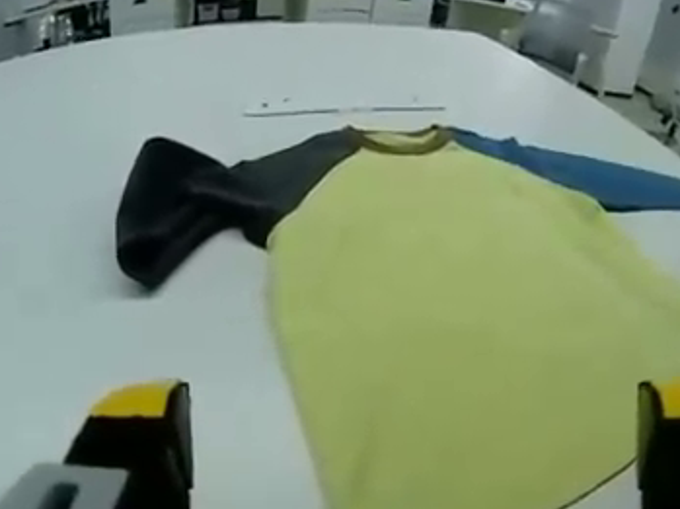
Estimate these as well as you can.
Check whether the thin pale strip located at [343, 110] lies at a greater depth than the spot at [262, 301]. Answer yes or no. yes
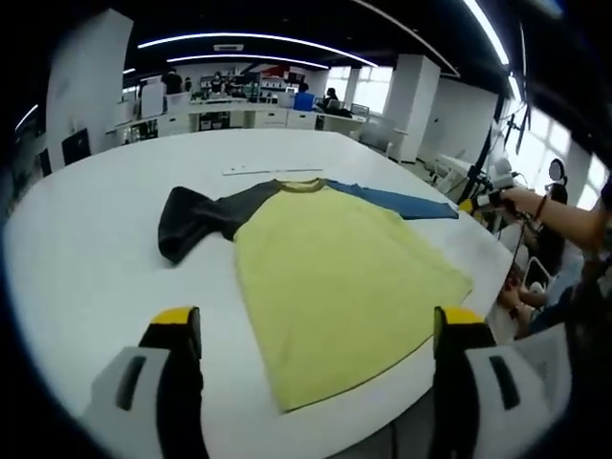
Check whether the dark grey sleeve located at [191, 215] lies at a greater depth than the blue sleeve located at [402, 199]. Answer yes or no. no
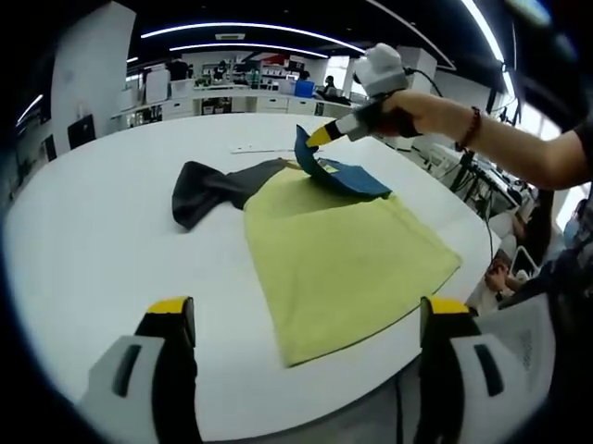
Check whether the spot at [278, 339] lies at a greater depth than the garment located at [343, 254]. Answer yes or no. no
